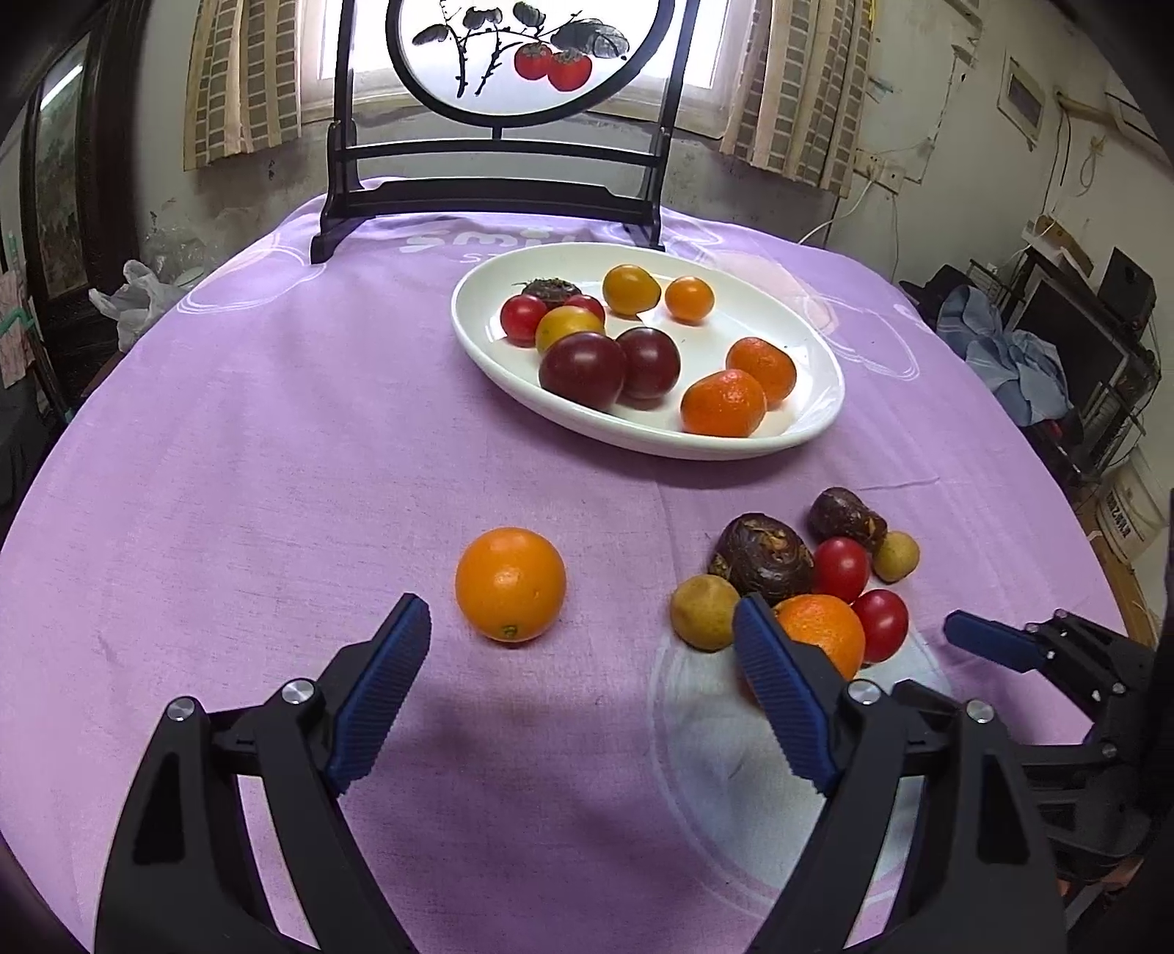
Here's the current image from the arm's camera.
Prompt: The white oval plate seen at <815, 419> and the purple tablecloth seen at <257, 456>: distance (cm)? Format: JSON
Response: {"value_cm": 28.9}

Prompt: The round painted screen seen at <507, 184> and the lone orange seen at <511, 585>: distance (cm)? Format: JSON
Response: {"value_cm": 43.8}

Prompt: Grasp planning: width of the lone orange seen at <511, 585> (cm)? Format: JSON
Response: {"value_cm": 3.6}

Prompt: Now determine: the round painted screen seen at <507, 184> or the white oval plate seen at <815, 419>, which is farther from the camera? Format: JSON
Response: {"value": "round painted screen"}

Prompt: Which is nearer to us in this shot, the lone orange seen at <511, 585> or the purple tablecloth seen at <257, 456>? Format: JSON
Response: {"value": "lone orange"}

